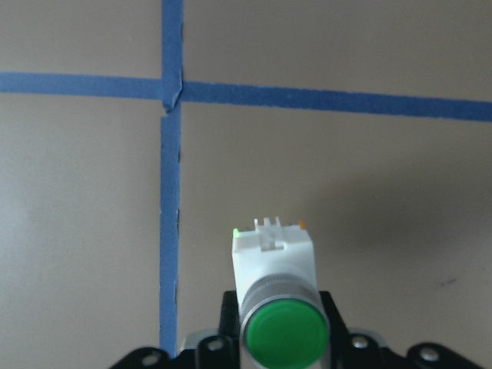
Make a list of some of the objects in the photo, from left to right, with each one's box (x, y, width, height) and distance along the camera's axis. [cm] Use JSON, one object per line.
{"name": "blue tape", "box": [0, 72, 162, 28], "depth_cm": 17.4}
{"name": "blue tape", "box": [159, 104, 22, 253], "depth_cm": 17.8}
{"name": "blue tape", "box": [161, 0, 22, 111], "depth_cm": 16.7}
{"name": "blue tape", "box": [181, 81, 311, 40], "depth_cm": 17.4}

